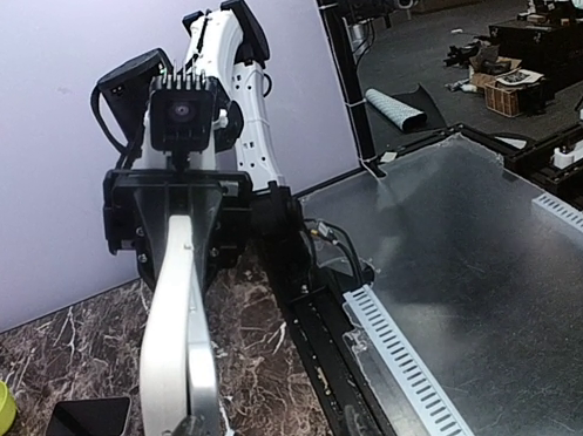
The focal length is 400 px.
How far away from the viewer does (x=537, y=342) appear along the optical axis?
39.6 cm

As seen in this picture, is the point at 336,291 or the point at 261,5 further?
the point at 261,5

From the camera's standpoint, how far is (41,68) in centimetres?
59.9

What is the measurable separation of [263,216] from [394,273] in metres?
0.209

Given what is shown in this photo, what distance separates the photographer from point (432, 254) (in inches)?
22.95

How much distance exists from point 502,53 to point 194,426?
12.722 feet

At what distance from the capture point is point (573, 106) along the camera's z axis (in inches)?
98.46

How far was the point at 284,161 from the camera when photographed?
82.3 cm

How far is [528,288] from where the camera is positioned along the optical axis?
46.6 cm

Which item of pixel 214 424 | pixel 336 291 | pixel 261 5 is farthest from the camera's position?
pixel 261 5

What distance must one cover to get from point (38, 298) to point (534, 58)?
357.2 centimetres

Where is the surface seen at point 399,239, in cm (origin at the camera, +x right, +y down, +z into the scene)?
(17.4, 3.5, 63.4)

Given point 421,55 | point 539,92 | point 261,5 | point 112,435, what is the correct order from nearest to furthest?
point 112,435 < point 261,5 < point 539,92 < point 421,55

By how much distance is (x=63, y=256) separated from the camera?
30.51 inches

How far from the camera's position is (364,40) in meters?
0.724

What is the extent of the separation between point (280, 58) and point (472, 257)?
1.601 ft

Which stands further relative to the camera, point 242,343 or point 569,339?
point 242,343

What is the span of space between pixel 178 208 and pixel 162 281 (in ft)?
0.342

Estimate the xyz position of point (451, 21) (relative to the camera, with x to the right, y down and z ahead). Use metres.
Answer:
(2.411, -2.903, 5.204)

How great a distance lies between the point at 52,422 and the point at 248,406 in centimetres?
31.0

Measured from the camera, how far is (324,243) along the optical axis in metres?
0.677

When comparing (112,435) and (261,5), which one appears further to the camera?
(261,5)

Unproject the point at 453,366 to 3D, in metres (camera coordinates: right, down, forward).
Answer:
(0.186, 0.167, 0.413)
